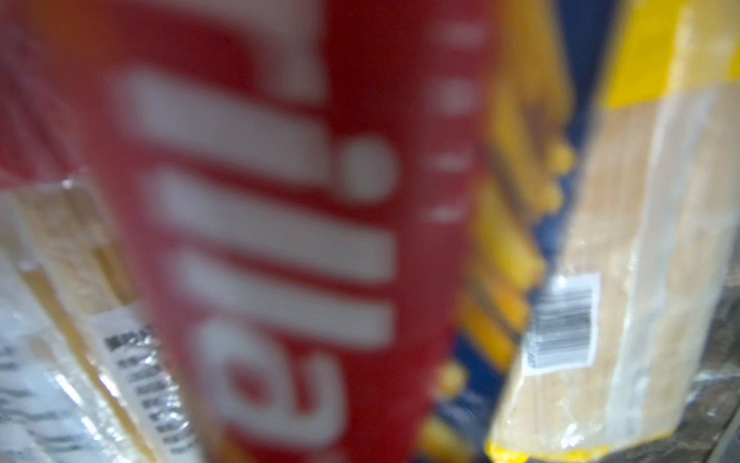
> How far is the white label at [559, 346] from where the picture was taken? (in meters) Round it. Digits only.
0.09
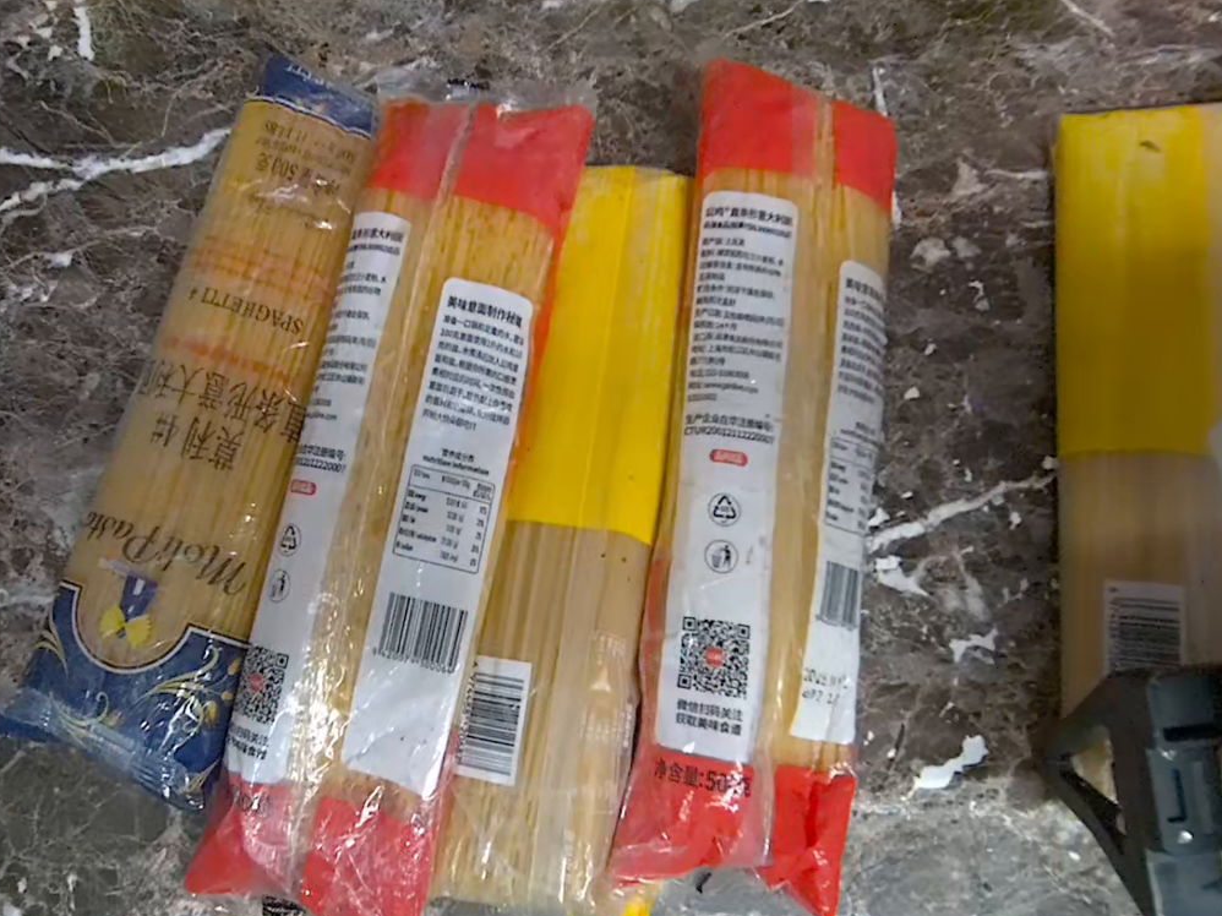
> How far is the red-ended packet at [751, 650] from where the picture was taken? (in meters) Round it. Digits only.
0.27
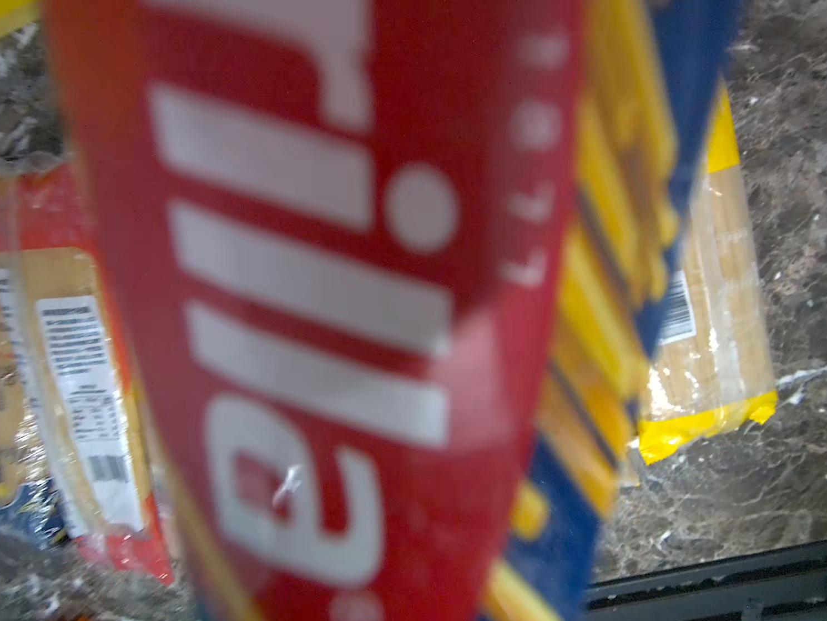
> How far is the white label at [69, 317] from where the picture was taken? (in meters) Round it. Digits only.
0.24
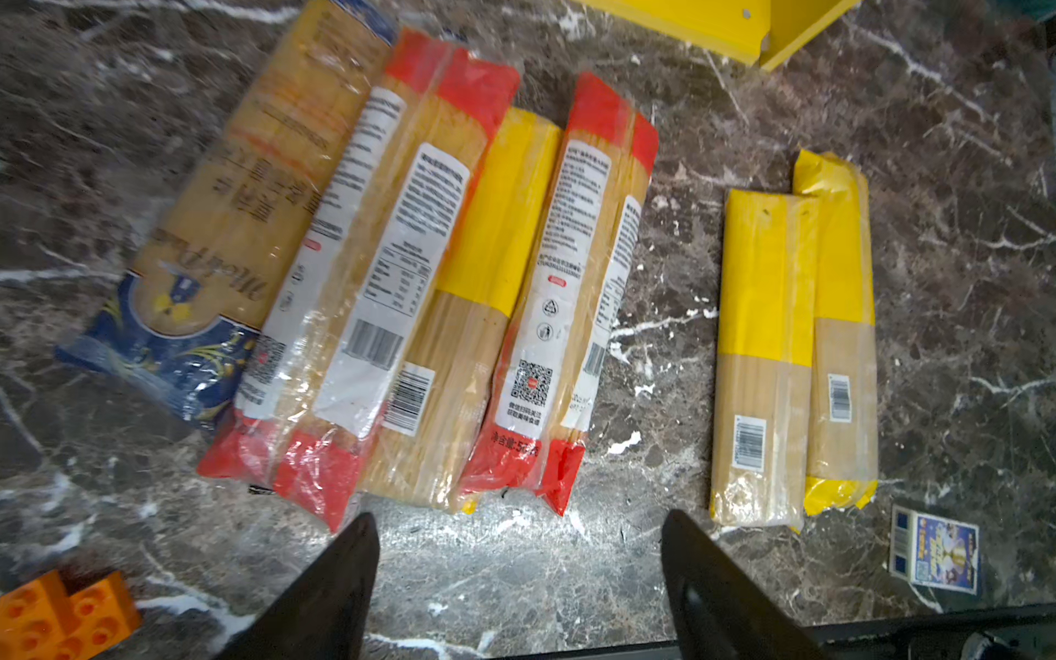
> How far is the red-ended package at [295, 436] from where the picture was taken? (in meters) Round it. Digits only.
0.21
